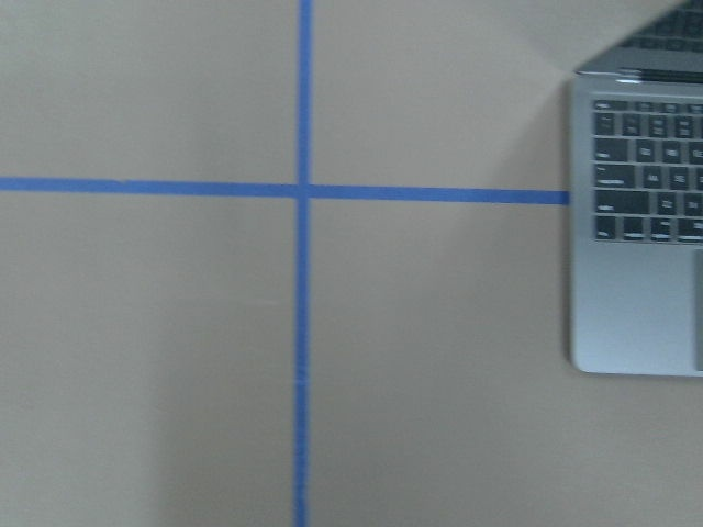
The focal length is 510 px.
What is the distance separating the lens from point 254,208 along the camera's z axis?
0.37 m

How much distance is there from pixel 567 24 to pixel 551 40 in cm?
1.6

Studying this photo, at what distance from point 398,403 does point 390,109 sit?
213 mm

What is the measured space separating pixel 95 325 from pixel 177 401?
0.266 ft

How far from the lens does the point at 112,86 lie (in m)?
0.37

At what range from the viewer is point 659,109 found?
36.8cm

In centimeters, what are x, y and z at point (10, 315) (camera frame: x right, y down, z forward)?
(-24.7, 3.6, 36.8)

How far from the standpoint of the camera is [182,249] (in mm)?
369

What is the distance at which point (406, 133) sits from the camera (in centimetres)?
37.2

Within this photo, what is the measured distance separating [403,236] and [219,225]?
134 millimetres

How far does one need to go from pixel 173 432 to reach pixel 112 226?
154 millimetres

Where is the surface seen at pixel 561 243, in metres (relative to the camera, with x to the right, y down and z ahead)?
(0.152, -0.016, 0.368)

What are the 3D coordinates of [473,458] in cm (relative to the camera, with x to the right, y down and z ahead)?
(8.7, 13.7, 36.2)

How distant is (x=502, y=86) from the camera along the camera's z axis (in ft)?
1.22

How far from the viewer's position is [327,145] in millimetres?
372

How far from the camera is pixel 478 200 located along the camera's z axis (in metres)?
0.37

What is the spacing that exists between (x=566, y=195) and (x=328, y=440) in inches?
9.66

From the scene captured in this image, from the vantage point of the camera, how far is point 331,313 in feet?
1.20
